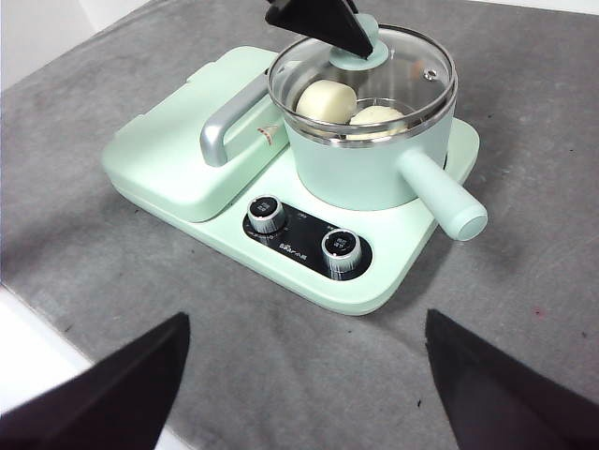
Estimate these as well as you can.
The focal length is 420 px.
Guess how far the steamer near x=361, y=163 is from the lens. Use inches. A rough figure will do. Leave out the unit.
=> 14
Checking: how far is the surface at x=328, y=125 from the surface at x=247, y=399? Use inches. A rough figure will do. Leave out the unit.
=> 9
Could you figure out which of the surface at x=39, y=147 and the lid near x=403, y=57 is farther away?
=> surface at x=39, y=147
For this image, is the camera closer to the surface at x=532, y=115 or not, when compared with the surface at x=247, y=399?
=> No
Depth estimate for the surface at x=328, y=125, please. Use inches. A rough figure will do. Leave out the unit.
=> 13
